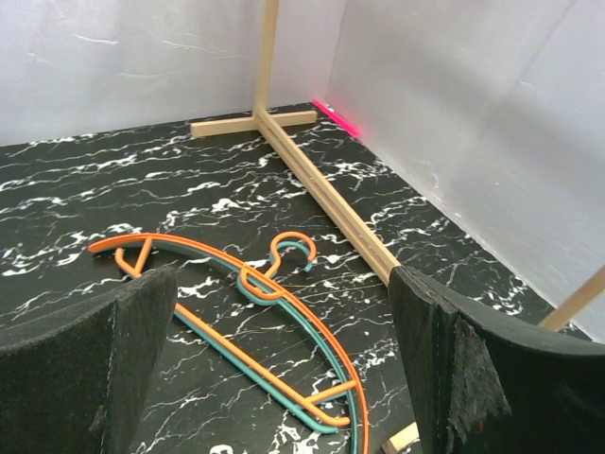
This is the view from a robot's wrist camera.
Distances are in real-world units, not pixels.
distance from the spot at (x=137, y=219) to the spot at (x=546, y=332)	20.8 in.
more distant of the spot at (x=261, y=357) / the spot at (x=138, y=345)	The spot at (x=261, y=357).
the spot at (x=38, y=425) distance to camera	2.7 in.
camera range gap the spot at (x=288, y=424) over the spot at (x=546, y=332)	11.2 in.
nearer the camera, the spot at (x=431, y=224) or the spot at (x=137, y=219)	The spot at (x=137, y=219).
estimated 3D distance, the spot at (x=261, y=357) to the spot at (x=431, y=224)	14.9 in.
